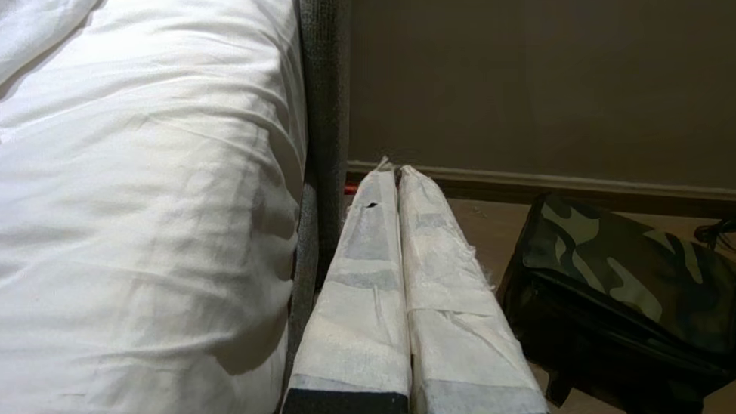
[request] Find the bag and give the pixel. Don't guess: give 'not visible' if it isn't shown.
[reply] 627,300
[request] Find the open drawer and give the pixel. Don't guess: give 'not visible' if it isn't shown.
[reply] not visible
